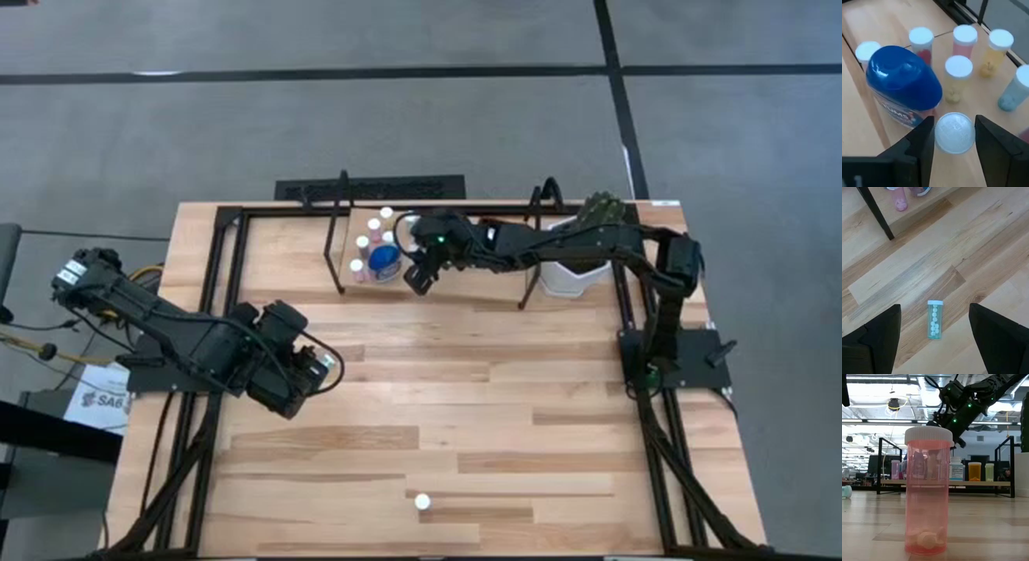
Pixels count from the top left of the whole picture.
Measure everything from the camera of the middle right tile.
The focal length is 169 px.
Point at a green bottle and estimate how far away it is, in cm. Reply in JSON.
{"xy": [934, 319], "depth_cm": 28.4}
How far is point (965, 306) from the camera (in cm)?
29.9
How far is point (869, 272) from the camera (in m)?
0.33
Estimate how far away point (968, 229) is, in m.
0.33
